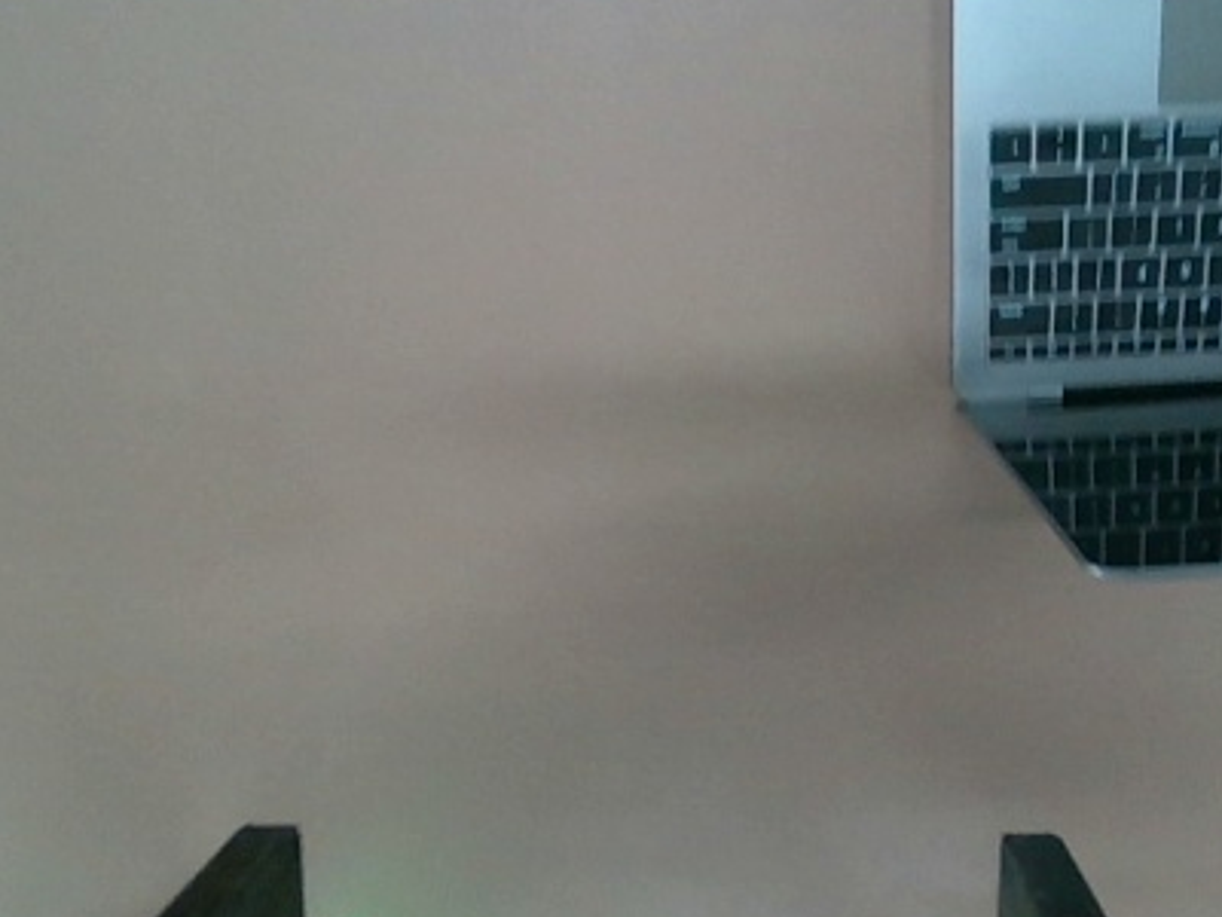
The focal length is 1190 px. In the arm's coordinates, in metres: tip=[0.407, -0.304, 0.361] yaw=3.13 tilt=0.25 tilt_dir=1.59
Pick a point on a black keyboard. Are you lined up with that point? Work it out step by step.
Black keyboard: pixel (1214, 233)
Going straight down, the gripper lands at: (697, 273)
Offset right in the picture ≈ 0.220 m
Offset up in the picture ≈ 0.015 m
Picture right, in the arm's axes = (cos(yaw), sin(yaw)) = (cos(3.13), sin(3.13)) = (-1.000, 0.012)
Picture up, in the arm's axes = (-sin(yaw), cos(yaw)) = (-0.012, -1.000)
Move = offset right * picture right + offset up * picture up = 0.220 * (-1.000, 0.012) + 0.015 * (-0.012, -1.000) = (-0.220, -0.012) m
New position = tip + move = (0.407, -0.304) + (-0.220, -0.012) = (0.187, -0.316) m
Distance to move = sqrt((-0.220)^2 + (-0.012)^2) = 0.220 m
Lined up (within 0.02 m)? 0.220 >= 0.02, so no
